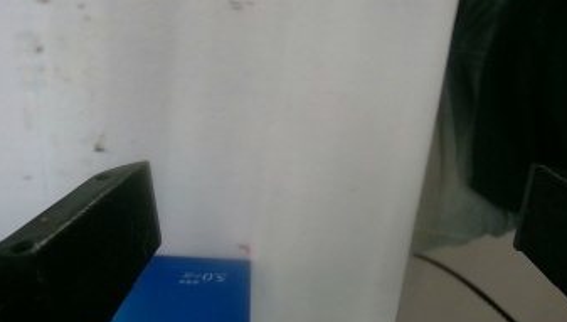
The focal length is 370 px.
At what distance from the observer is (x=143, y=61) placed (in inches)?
10.30

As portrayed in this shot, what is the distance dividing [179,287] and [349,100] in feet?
0.613

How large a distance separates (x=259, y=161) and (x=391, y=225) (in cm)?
12.7

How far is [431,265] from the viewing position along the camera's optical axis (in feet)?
3.611

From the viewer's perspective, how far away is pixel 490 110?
1.250 feet

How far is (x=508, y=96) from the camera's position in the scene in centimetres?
36.3

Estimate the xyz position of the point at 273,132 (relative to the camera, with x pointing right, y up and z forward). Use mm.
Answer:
(-7, 22, 282)

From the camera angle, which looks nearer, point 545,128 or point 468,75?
point 545,128

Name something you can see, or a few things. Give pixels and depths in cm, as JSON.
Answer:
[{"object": "box", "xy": [187, 314], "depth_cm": 23.8}]

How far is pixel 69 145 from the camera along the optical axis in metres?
0.274

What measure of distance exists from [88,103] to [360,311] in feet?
0.938

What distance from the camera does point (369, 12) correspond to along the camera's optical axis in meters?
0.265

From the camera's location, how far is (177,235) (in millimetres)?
299

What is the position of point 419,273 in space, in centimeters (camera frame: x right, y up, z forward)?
(42.1, -34.8, 110.6)

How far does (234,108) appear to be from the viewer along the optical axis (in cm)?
27.5

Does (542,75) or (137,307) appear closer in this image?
(137,307)

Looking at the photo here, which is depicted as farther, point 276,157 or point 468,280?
point 468,280

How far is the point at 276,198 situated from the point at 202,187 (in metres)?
0.059
